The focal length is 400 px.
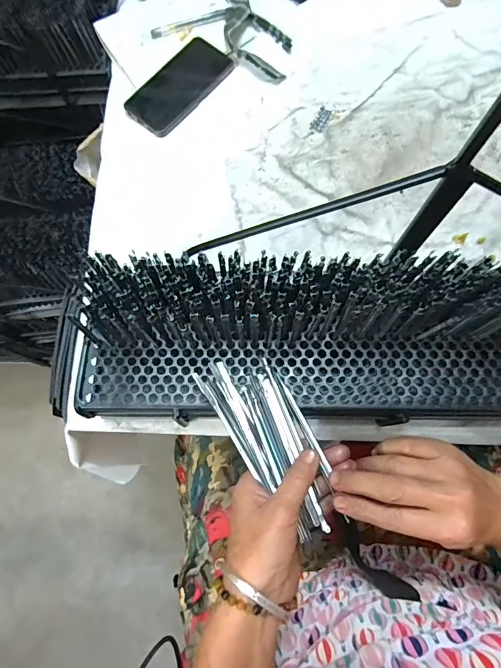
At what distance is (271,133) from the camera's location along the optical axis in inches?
21.90

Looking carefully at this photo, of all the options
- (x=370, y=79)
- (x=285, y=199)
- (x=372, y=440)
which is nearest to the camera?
(x=372, y=440)

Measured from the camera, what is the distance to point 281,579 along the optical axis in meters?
0.28

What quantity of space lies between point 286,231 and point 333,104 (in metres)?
0.22

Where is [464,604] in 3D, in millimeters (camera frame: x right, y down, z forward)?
(198, 249, 370)

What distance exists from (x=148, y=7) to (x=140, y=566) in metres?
1.10

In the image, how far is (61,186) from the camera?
716 mm

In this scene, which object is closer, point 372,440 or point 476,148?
point 476,148

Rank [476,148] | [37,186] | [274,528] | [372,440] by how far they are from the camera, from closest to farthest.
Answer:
[476,148], [274,528], [372,440], [37,186]

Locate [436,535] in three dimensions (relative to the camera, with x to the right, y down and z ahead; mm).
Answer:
(126, 137, 271)

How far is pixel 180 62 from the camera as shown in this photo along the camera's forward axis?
0.59 metres

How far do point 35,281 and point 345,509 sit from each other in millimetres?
600

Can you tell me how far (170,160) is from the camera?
0.55m

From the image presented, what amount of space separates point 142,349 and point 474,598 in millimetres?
399

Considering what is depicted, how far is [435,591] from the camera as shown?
0.38m

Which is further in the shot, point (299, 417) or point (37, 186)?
point (37, 186)

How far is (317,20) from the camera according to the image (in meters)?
0.62

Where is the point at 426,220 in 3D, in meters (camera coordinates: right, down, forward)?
(0.139, -0.090, 0.316)

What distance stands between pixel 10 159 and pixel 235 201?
49.6cm

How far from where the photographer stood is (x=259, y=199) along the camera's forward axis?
522 mm

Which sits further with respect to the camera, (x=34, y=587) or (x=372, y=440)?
(x=34, y=587)

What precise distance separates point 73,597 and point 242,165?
100.0 cm

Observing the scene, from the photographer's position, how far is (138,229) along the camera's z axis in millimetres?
523
